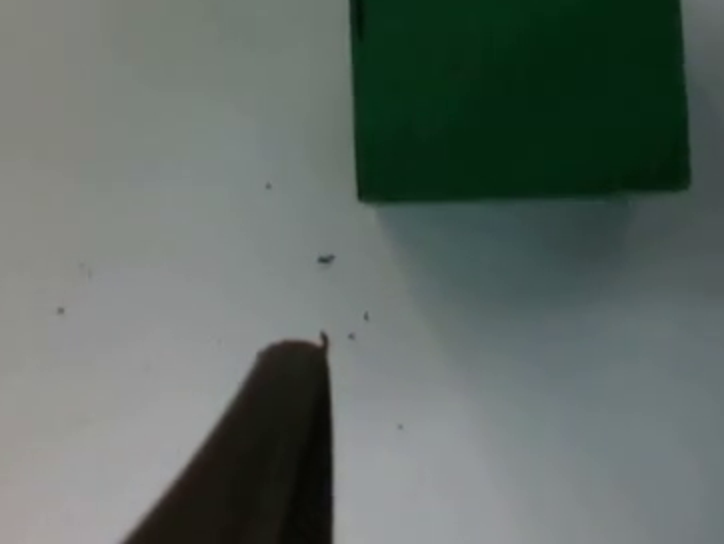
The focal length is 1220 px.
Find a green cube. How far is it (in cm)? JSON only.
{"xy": [519, 73], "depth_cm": 18.1}
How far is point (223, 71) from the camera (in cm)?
22.8
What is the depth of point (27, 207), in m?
0.227
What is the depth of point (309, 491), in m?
0.095
